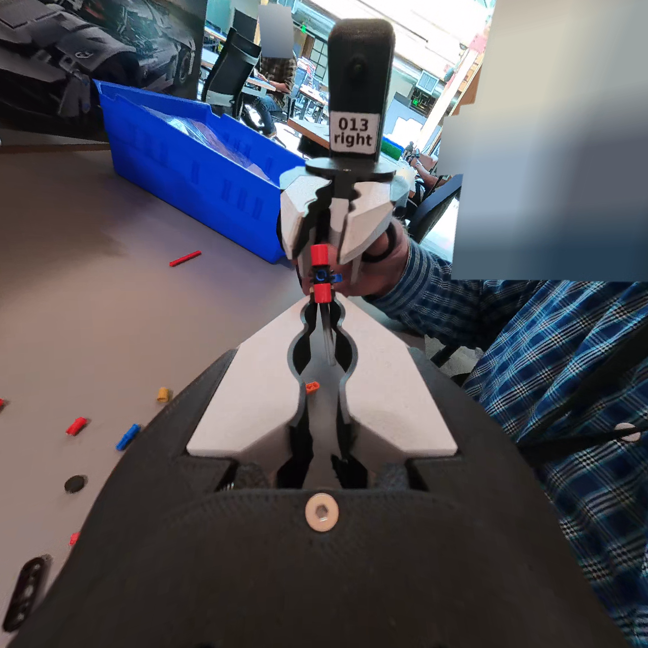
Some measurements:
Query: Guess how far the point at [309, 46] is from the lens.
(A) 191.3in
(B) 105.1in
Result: (A)
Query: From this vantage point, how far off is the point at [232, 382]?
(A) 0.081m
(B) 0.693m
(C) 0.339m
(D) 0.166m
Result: (A)
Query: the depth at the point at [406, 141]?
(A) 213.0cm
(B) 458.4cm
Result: (B)
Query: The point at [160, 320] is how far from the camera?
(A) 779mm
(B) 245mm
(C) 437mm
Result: (B)
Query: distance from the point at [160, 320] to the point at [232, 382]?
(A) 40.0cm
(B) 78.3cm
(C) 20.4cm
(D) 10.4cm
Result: (C)
